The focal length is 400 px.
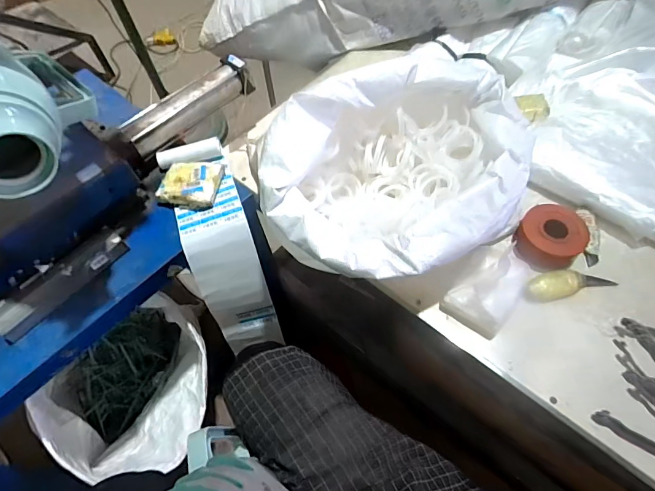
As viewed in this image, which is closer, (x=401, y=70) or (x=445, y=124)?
(x=401, y=70)

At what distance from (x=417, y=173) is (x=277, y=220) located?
245mm

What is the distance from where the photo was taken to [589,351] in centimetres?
58.5

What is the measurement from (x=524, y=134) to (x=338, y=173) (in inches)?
11.41

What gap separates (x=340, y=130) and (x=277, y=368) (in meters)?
0.359

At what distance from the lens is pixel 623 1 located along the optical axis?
91.4cm

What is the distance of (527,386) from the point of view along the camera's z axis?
550mm

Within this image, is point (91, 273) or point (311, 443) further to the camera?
point (91, 273)

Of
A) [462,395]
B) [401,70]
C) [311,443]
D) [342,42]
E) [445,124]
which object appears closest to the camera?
[311,443]

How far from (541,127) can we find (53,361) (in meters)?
0.902

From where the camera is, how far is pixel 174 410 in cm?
85.3

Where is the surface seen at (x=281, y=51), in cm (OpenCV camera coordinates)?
(-12.5, -52.5, 108.3)

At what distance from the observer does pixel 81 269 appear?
60.4 centimetres

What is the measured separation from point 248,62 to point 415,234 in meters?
1.105

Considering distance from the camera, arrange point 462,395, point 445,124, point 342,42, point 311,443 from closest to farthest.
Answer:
1. point 311,443
2. point 445,124
3. point 462,395
4. point 342,42

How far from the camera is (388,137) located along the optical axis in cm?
66.4

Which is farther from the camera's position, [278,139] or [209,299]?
[209,299]

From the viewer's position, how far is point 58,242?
0.623 meters

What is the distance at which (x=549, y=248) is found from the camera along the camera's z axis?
2.084ft

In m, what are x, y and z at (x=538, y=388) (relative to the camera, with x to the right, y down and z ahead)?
(0.294, 0.198, 0.555)

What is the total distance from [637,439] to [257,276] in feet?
1.900

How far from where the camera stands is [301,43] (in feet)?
3.453

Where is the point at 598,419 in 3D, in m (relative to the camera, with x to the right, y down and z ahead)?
(0.357, 0.229, 0.525)
